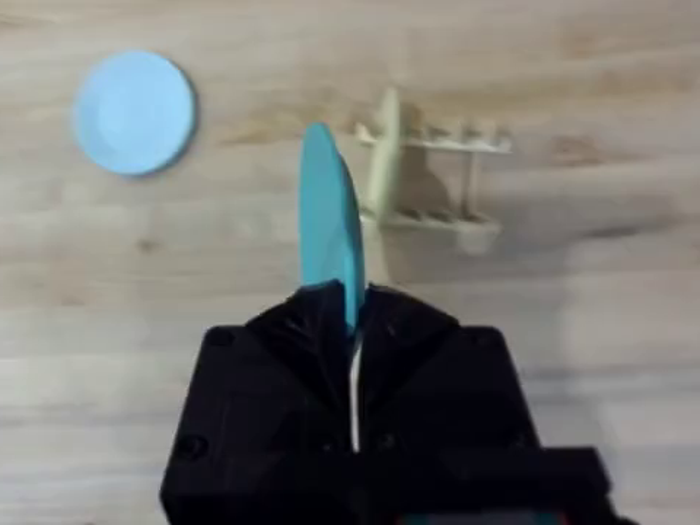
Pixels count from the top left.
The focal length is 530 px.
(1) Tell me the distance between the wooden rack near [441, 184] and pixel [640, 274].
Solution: 0.179 m.
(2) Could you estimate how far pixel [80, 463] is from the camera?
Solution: 0.498 m.
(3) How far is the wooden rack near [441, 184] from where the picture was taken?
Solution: 0.457 m.
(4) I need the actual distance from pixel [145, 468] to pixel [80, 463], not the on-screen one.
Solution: 0.063 m.
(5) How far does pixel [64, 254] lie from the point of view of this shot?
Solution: 0.501 m.
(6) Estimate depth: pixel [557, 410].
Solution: 0.447 m.
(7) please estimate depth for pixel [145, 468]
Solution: 0.490 m.
